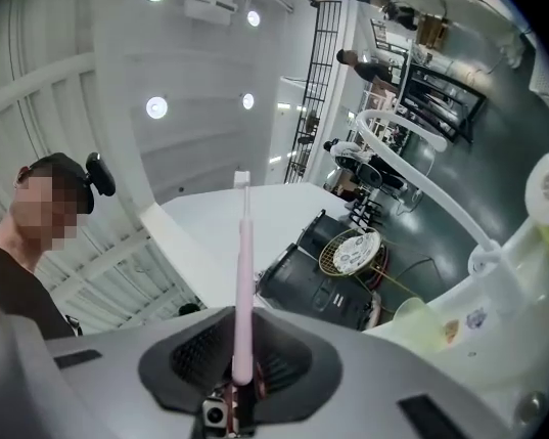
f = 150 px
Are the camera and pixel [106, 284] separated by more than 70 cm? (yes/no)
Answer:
Yes.
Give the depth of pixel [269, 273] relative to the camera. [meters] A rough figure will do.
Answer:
1.35 m.
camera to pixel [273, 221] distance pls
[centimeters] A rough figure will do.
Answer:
282 cm.
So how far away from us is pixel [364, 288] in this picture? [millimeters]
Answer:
1315 mm.
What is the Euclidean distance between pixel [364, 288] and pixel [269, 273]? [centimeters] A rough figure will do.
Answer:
92 cm.
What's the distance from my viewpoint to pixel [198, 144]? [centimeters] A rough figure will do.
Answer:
517 cm.
